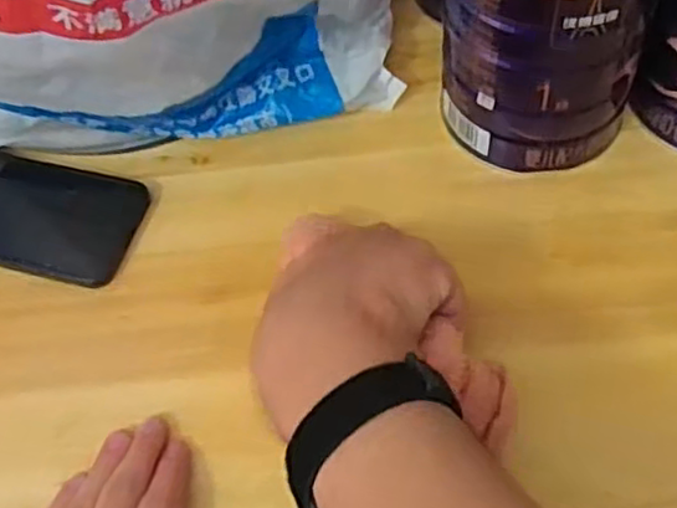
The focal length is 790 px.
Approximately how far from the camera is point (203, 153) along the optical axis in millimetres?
563

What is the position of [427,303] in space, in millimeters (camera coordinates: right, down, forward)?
(43, 23, 382)

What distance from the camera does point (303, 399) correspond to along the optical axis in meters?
0.329

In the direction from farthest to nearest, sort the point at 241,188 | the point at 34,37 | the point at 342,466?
the point at 241,188, the point at 34,37, the point at 342,466

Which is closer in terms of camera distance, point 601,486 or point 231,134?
point 601,486

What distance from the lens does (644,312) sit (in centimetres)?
47.4

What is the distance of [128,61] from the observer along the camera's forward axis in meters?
0.439

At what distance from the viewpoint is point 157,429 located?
1.502 feet

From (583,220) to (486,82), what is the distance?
11.2 cm

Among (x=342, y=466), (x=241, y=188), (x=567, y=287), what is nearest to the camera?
(x=342, y=466)

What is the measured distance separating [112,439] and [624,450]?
0.931 feet

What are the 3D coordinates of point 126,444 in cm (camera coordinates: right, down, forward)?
(-11.8, 10.5, 45.2)

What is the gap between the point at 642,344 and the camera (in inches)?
18.35

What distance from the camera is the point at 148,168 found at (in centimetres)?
55.5

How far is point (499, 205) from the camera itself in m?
0.516

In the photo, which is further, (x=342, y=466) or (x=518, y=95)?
(x=518, y=95)

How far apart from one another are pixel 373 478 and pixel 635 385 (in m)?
0.223

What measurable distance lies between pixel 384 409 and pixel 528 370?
183mm

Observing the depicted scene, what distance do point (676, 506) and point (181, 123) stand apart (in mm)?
384

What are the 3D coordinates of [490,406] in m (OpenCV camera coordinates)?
(0.075, 0.075, 0.398)

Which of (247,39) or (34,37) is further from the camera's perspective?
(247,39)

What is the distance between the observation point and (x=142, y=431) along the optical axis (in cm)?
45.6

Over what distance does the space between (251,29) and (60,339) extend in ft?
0.742
